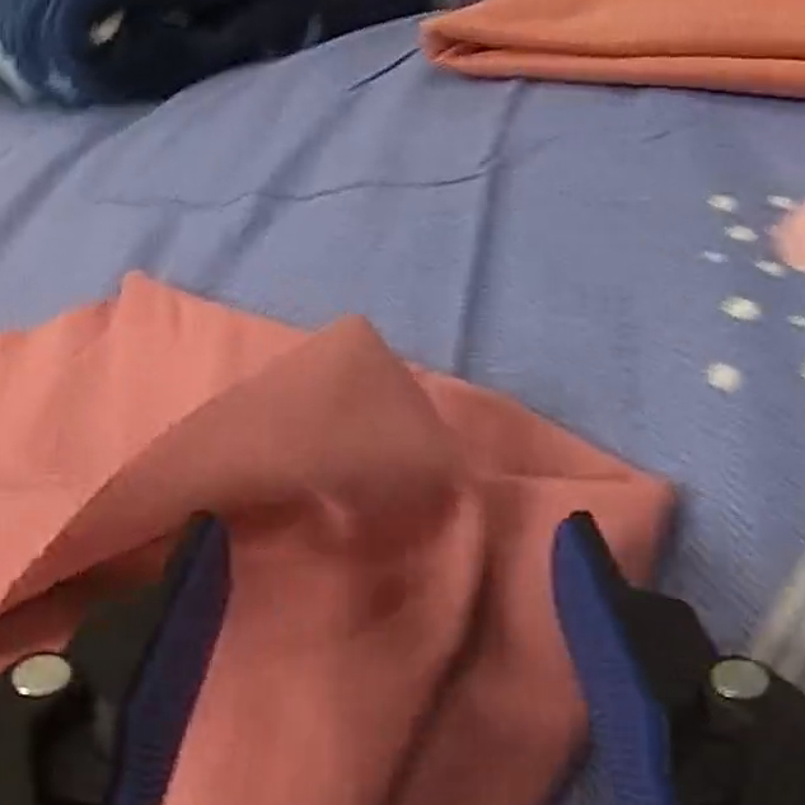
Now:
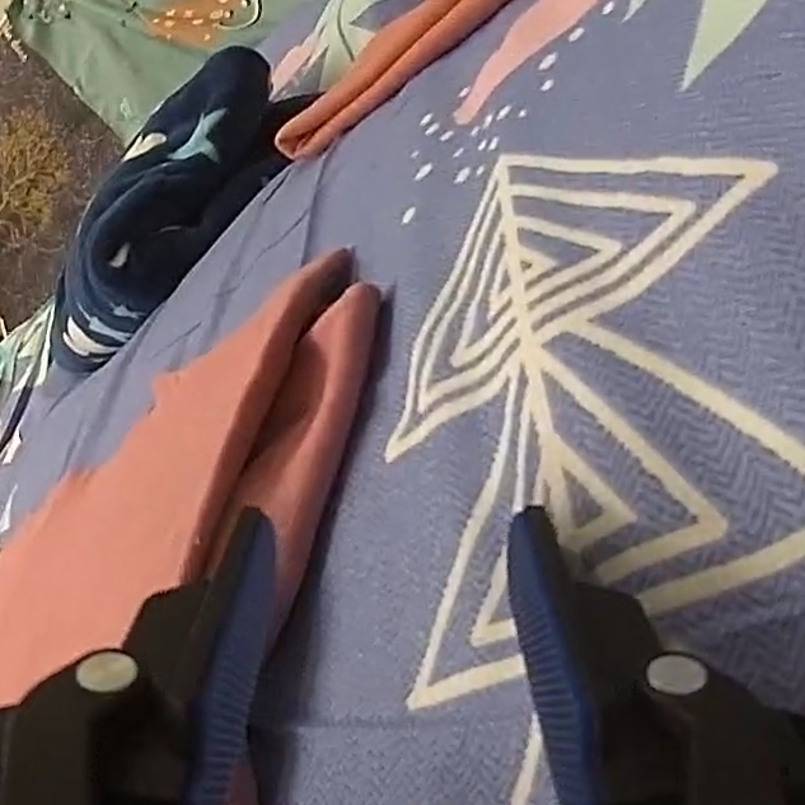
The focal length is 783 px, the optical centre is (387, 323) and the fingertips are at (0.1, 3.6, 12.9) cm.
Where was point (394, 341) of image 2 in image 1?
[704, 590]
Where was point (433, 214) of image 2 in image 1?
[771, 409]
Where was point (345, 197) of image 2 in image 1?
[558, 215]
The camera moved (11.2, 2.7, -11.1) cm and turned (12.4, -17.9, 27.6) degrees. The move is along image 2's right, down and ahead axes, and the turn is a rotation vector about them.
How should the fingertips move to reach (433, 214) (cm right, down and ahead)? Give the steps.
In image 1: (771, 409)
Lens distortion: large, but it mostly cancels out here
Without the rotation = (771, 409) rotated by (-12.4, 17.9, -27.6) degrees = (1191, 310)
Shift in x = 1191 − 433 = 758 px
Pixels from centre = 1191 − 387 = 804 px
Depth = (focal length × move right − pixels from centre × move ahead) ÷ shift = (783 × 11.2 − 804 × (-11.1)) ÷ 758 = (8769.6 − (-8924.4)) ÷ 758 = 17694 ÷ 758 = 23.3 cm
Right of the camera = (x − centre x) × depth ÷ focal length = (433 − 387) × 23.3 ÷ 783 = 1.4 cm
Down from the camera = (y − centre y) × depth ÷ focal length = (214 − 323) × 23.3 ÷ 783 = -3.2 cm
Offset = (right, down, depth) − fingertips = (1.4, -3.2, 23.3) − (0.1, 3.6, 12.9) = (1.3, -6.8, 10.4) cm
Between the fingers? no
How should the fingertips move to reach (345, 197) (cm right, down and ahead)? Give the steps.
In image 1: (558, 215)
Lens distortion: small
Without the rotation = (558, 215) rotated by (-12.4, 17.9, -27.6) degrees = (789, 242)
Shift in x = 789 − 345 = 444 px
Pixels from centre = 789 − 387 = 402 px
Depth = (focal length × move right − pixels from centre × move ahead) ÷ shift = (783 × 11.2 − 402 × (-11.1)) ÷ 444 = (8769.6 − (-4462.2)) ÷ 444 = 13231.8 ÷ 444 = 29.8 cm
Right of the camera = (x − centre x) × depth ÷ focal length = (345 − 387) × 29.8 ÷ 783 = -1.6 cm
Down from the camera = (y − centre y) × depth ÷ focal length = (197 − 323) × 29.8 ÷ 783 = -4.8 cm
Offset = (right, down, depth) − fingertips = (-1.6, -4.8, 29.8) − (0.1, 3.6, 12.9) = (-1.7, -8.4, 16.9) cm
Between the fingers? no
